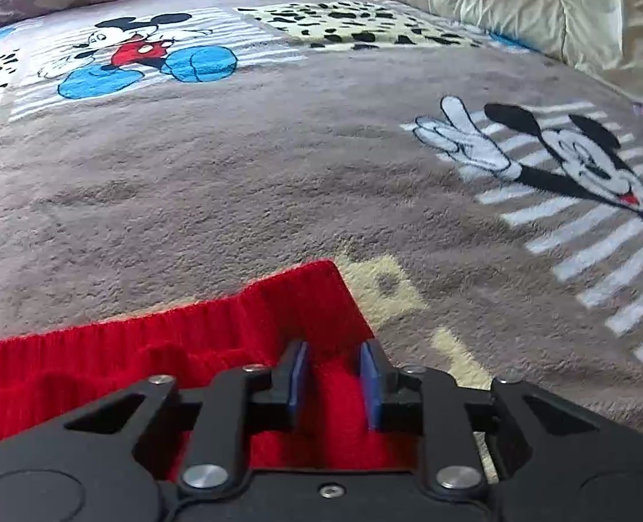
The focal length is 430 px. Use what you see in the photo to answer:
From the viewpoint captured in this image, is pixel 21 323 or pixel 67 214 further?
pixel 67 214

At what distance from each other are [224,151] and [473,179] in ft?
0.52

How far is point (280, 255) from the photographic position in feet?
0.65

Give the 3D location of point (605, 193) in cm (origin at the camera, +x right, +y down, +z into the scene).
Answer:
(21.6, -5.1, 27.2)

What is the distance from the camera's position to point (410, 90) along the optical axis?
1.161 ft

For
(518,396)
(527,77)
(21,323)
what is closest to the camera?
(518,396)

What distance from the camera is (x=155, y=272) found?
0.604 ft

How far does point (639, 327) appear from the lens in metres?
0.18

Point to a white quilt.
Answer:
(588, 9)

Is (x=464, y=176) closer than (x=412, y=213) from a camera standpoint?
No

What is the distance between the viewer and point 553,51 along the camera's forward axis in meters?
0.51

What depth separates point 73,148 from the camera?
0.835ft

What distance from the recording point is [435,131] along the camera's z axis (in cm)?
30.3

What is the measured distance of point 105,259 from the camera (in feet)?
0.61

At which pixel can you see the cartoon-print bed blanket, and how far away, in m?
[215,182], 0.234 m

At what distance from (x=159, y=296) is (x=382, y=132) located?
19.3 cm

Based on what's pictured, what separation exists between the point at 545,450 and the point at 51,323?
182 millimetres

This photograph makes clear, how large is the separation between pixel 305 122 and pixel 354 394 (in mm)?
216

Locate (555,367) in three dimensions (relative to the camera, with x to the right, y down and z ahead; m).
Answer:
(0.102, 0.047, 0.164)
